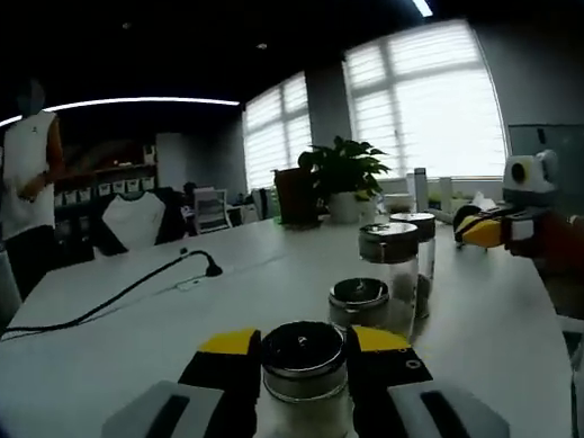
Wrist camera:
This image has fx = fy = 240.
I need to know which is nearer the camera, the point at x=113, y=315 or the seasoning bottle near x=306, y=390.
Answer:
In the comparison between the point at x=113, y=315 and the seasoning bottle near x=306, y=390, the closer to the camera is the seasoning bottle near x=306, y=390.
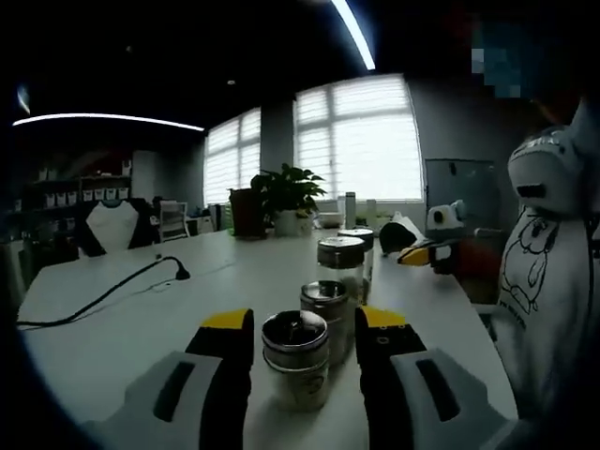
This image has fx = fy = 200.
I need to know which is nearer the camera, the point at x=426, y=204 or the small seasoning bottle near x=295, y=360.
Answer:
In the comparison between the point at x=426, y=204 and the small seasoning bottle near x=295, y=360, the closer to the camera is the small seasoning bottle near x=295, y=360.
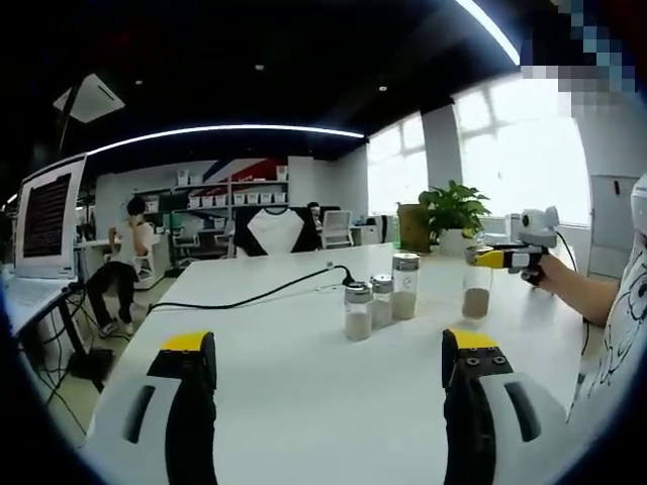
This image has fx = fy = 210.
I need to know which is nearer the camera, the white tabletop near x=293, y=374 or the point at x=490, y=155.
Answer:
In the comparison between the white tabletop near x=293, y=374 and the point at x=490, y=155, the closer to the camera is the white tabletop near x=293, y=374.
